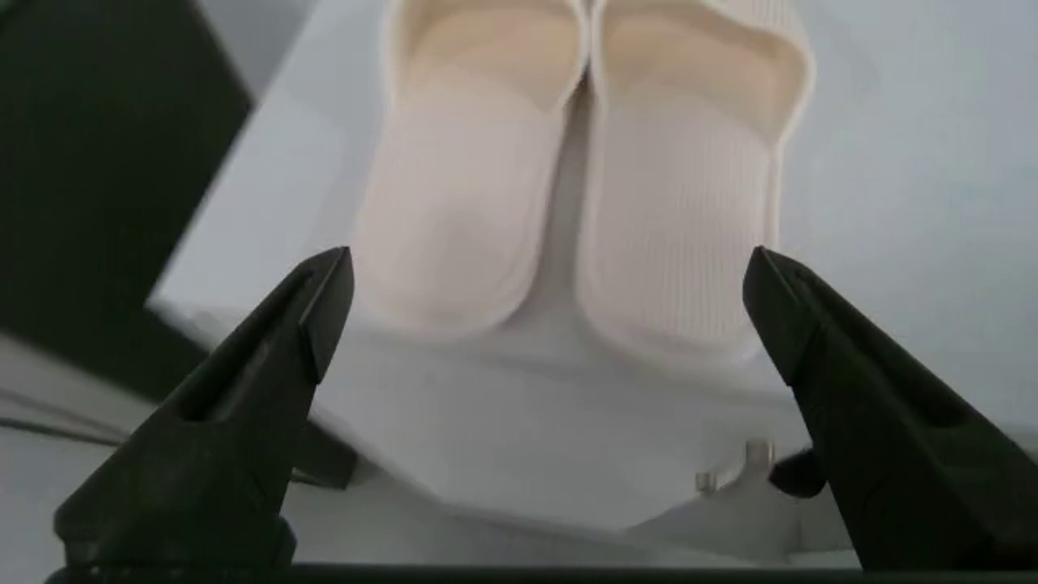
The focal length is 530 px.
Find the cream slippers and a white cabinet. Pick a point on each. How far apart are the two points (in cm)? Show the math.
Cream slippers: at (471, 179), depth ≈ 23.0 cm
White cabinet: at (909, 193), depth ≈ 23.6 cm
Offset in the image plane ≈ 19.6 cm
Depth offset = 23.6 − 23.0 = 0.6 cm
Straight-line distance = √(offset in the image plane² + depth offset²) = √(19.6² + 0.6²) = 19.6 cm
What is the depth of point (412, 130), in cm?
24.2
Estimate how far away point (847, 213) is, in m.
0.233
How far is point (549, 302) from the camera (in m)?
0.217
